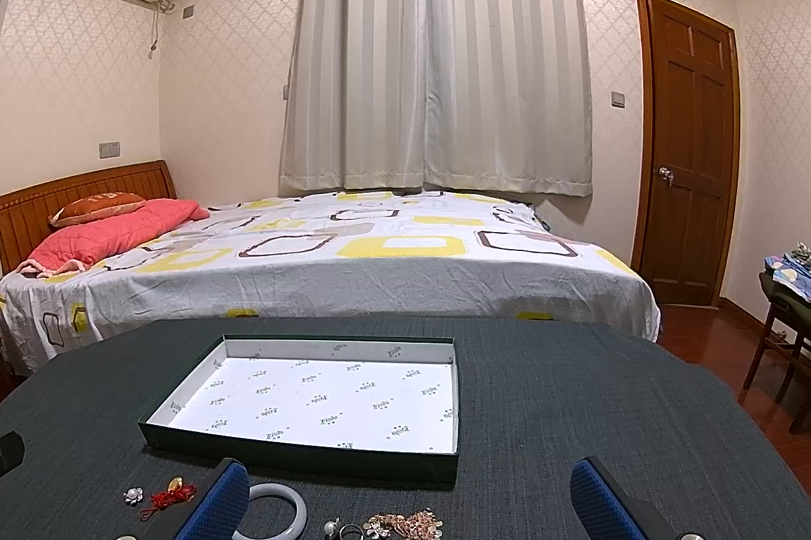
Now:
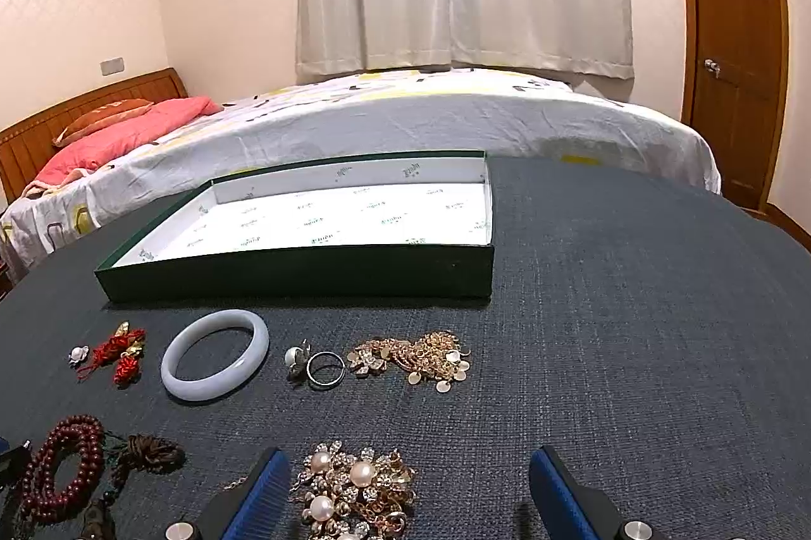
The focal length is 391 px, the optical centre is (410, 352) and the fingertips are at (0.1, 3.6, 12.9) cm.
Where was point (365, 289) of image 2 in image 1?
[370, 475]
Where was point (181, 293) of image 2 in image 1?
[223, 458]
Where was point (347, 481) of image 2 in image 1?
out of view
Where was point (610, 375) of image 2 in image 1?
[532, 535]
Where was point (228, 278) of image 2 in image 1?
[265, 456]
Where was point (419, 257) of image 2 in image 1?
[407, 460]
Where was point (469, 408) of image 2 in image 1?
out of view
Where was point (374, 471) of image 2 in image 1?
out of view
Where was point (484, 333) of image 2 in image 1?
[451, 509]
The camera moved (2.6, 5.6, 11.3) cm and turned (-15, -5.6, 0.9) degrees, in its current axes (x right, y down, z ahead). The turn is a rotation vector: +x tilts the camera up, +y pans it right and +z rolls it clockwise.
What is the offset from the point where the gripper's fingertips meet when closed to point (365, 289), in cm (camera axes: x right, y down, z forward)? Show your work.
Match in image 1: (370, 475)
Lens distortion: too large to triangulate
Depth by eye ≈ 22.9 cm
Right of the camera = (x - centre x) × depth / focal length = (365 - 410) × 22.9 / 391 = -2.6 cm
Down from the camera = (y - centre y) × depth / focal length = (289 - 352) × 22.9 / 391 = -3.7 cm
Offset = (right, down, depth) - fingertips = (-2.6, -3.7, 22.9) - (0.1, 3.6, 12.9) = (-2.7, -7.3, 10.0) cm
Between the fingers? no
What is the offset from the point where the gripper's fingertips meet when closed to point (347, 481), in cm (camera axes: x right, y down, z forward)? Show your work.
Match in image 1: out of view, so can't triangulate
Depth by eye ≈ 13.6 cm
Right of the camera ≈ -2.3 cm
Down from the camera ≈ 4.7 cm
Offset = (right, down, depth) - fingertips = (-2.3, 4.7, 13.6) - (0.1, 3.6, 12.9) = (-2.4, 1.1, 0.7) cm
Between the fingers? maybe
